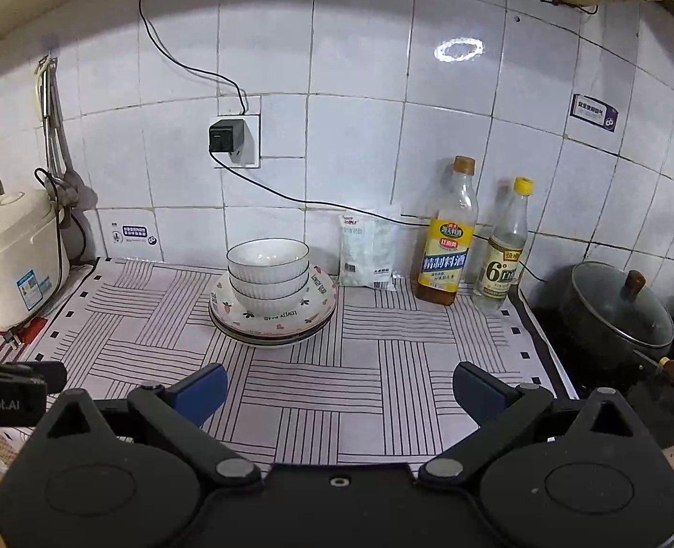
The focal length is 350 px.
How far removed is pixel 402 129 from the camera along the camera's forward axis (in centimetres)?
51.1

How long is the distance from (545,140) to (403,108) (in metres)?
0.25

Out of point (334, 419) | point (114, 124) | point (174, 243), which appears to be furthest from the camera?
point (174, 243)

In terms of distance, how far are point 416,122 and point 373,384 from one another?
0.39 m

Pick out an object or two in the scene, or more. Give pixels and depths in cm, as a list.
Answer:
- stacked plates (273, 318): 47.1 cm
- white packet (367, 247): 57.3 cm
- bowls (269, 268): 43.1 cm

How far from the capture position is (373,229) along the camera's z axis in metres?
0.57

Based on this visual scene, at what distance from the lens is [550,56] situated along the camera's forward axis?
1.360 ft

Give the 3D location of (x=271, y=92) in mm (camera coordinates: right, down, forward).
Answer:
(-99, -276, 482)

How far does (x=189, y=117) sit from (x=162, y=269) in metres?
0.29

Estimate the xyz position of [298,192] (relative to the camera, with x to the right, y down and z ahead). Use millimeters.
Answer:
(-64, -135, 576)

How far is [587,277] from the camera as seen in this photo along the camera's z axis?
21.04 inches

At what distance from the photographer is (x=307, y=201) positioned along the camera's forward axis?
1.917 ft

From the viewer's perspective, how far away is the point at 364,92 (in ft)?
1.58

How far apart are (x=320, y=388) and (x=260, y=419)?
3.48 inches

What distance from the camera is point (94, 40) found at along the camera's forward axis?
400mm

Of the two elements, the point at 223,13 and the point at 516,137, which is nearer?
the point at 223,13

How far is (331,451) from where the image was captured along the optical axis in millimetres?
359

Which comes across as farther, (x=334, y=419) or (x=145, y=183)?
(x=145, y=183)
